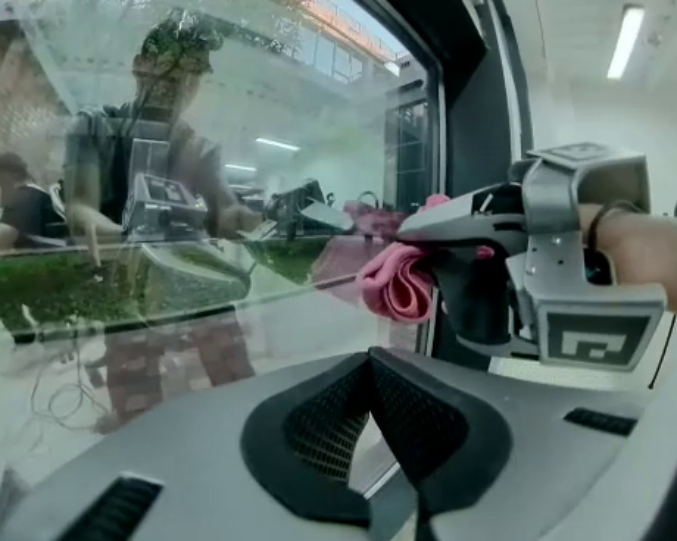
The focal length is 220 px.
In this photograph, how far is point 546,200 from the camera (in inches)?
3.02

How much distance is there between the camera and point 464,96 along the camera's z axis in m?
0.227

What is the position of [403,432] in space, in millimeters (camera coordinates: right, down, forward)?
(26, 70, 82)

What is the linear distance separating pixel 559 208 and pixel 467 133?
0.796ft

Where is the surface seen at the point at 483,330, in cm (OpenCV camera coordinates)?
(9.7, 4.3, 13.1)

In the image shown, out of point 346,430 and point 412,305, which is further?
point 412,305

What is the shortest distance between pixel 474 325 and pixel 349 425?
104mm

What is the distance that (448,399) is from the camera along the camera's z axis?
0.062 metres

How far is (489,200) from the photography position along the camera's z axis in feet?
0.396

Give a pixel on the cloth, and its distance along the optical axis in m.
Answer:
(399, 280), 0.167 m

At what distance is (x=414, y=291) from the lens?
6.52 inches

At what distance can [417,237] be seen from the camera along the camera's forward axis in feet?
0.538

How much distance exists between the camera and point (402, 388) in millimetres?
82

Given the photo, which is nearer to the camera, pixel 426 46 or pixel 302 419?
pixel 302 419

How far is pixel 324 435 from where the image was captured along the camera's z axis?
7.7 centimetres

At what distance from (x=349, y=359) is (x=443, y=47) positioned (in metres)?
0.398

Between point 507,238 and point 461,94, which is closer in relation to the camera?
point 507,238

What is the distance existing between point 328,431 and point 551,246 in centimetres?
12.7
